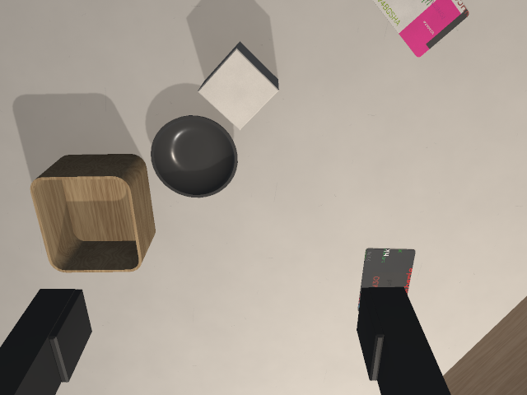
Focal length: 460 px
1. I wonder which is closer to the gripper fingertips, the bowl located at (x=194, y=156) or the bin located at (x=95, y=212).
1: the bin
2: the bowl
2
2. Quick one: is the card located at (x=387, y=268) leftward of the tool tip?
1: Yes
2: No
2
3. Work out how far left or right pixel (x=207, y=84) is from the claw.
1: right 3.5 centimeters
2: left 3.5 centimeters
2
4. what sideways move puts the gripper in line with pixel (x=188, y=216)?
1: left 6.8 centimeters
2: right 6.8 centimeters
1
